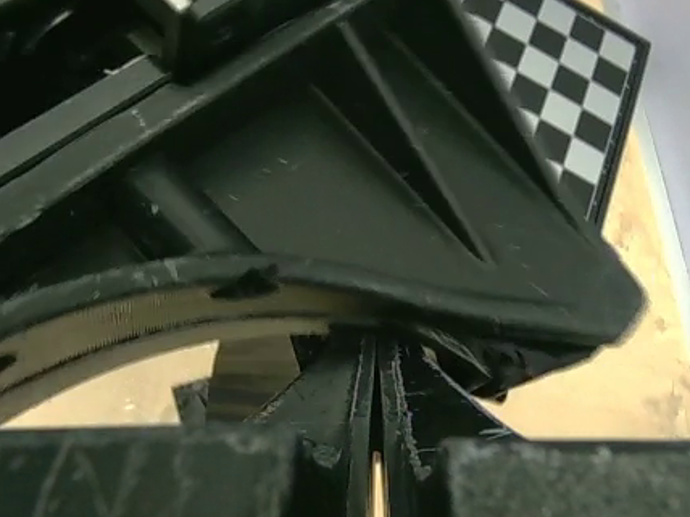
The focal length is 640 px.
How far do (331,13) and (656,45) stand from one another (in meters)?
0.64

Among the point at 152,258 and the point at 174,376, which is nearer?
the point at 152,258

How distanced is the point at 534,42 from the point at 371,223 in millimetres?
551

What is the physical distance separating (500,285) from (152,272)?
0.191 feet

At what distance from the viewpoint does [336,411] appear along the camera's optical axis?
0.09m

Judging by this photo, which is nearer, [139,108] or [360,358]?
[139,108]

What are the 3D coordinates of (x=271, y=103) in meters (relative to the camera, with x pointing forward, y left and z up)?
(0.104, 0.012, 0.025)

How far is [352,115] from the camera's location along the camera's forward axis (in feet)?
0.35

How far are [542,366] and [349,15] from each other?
0.247 ft

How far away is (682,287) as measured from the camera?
566mm

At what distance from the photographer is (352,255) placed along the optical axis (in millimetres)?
102

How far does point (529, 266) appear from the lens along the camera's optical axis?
0.369ft

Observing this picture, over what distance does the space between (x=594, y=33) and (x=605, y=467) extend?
666mm

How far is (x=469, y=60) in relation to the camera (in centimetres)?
11.1

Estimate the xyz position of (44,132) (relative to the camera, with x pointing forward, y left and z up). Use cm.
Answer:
(8.0, 3.7, 1.6)

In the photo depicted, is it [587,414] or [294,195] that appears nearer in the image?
[294,195]

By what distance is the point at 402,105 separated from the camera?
0.11m

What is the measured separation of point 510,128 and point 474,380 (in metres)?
0.05

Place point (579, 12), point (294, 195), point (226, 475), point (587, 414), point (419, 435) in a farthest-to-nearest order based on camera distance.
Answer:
point (579, 12)
point (587, 414)
point (294, 195)
point (419, 435)
point (226, 475)

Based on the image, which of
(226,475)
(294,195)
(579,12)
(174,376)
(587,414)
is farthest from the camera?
(579,12)

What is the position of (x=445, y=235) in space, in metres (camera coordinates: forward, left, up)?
(0.109, -0.017, 0.004)

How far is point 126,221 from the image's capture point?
9.0cm

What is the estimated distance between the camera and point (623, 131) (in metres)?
0.58
